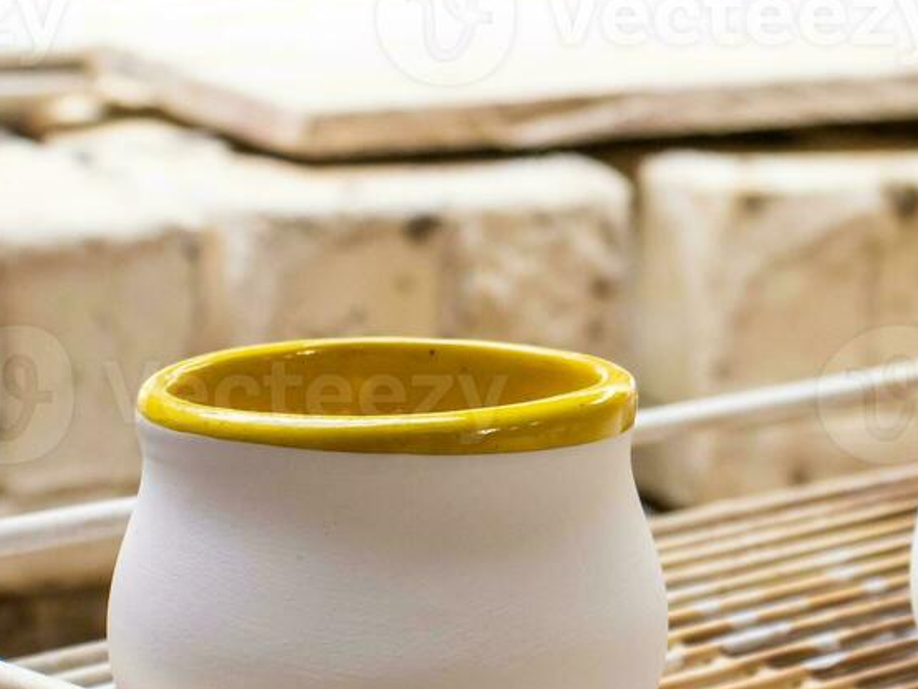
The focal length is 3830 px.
### Sanity check: how long is the yellow glazed rim at column 395, row 396 really (m)? Roughly is fine. Number only.
0.11

### depth of the ceramic mug at column 395, row 568
[m] Roughly is fine. Number only.
0.77

### I need the actual distance from the ceramic mug at column 395, row 568 to the yellow glazed rim at column 395, row 396, not the on-screen one. [m] Roughly is fine. Number only.
0.07

